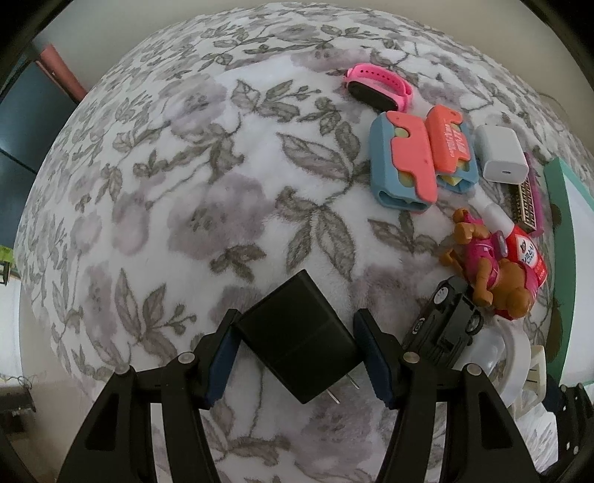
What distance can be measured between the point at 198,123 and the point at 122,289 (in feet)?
0.497

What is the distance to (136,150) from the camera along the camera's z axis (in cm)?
16.7

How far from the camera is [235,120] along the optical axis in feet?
0.517

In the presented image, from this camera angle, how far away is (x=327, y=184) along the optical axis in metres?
0.138

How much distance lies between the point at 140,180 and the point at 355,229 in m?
0.180

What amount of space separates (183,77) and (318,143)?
212 mm

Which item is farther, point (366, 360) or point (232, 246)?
point (232, 246)

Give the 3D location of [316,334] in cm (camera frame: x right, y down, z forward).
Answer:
(0.9, 3.3, 9.1)

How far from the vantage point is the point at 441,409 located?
10.1cm

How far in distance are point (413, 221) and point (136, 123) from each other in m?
0.289

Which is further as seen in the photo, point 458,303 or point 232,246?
point 232,246

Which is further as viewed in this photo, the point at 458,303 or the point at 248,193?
the point at 248,193

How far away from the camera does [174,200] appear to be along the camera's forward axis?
147 mm

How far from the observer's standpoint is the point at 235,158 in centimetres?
14.9

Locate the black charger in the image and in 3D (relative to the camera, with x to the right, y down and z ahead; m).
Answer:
(297, 334), at (0.001, 0.033, 0.091)

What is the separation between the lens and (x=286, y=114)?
154 mm

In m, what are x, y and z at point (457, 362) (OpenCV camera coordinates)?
(0.104, 0.069, 0.107)

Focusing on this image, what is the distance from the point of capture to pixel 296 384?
90 mm
